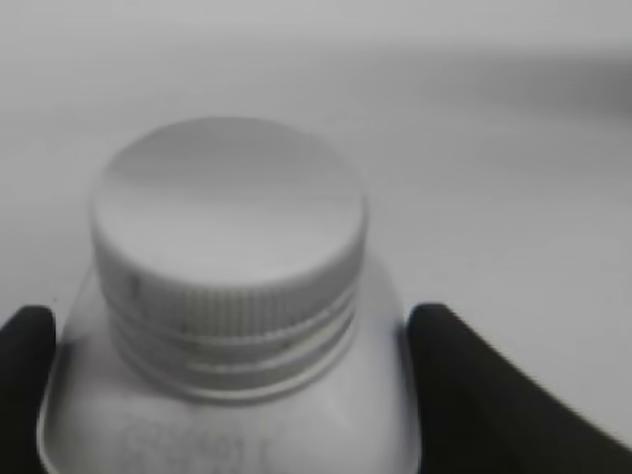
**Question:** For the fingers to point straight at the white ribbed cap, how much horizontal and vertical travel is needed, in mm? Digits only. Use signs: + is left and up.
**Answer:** (+1, +34)

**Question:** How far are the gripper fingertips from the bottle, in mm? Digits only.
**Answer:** 29

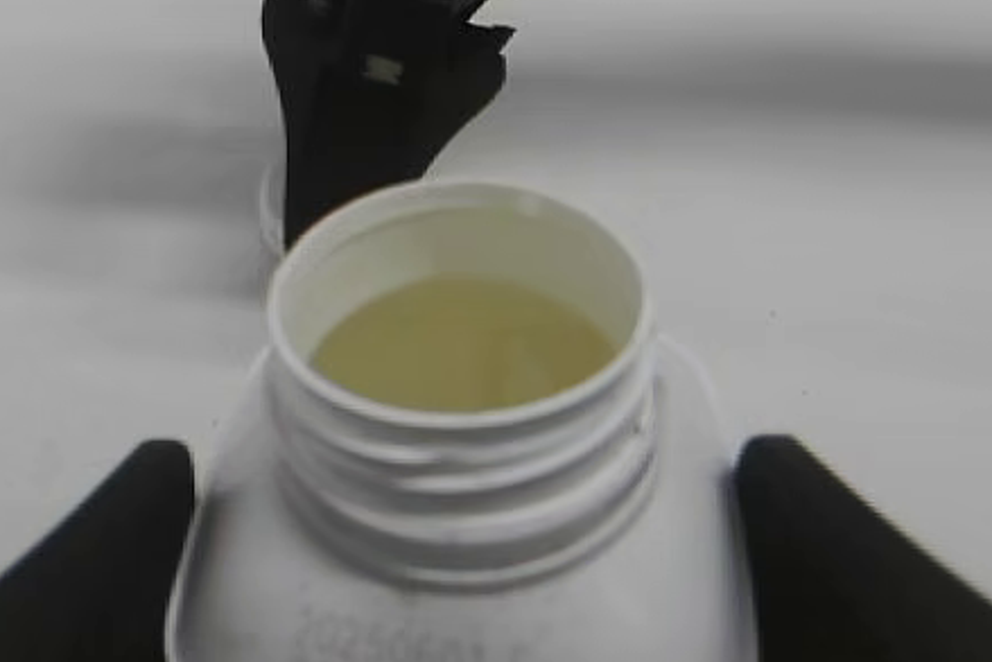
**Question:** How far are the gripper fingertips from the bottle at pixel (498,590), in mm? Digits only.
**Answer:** 28

